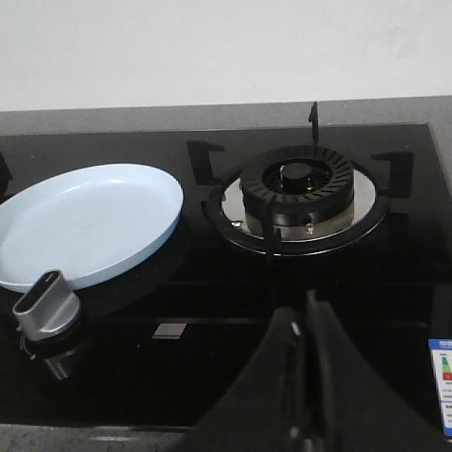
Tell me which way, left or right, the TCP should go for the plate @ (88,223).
Left.

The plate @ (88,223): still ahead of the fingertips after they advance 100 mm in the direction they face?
Yes.

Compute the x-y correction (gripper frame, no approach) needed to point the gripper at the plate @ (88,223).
Left by 206 mm; down by 95 mm.

